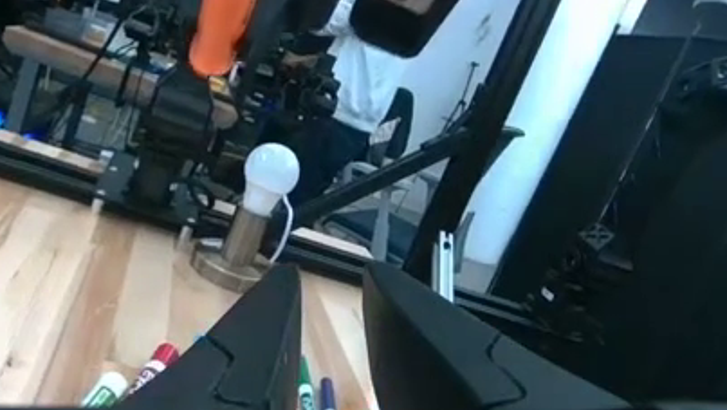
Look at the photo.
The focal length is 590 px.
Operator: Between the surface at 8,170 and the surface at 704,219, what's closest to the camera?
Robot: The surface at 8,170
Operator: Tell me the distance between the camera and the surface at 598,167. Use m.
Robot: 2.86 m
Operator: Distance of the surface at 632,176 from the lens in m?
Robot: 2.63 m
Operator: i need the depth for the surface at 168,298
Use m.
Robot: 0.52 m
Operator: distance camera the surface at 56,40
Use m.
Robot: 1.78 m
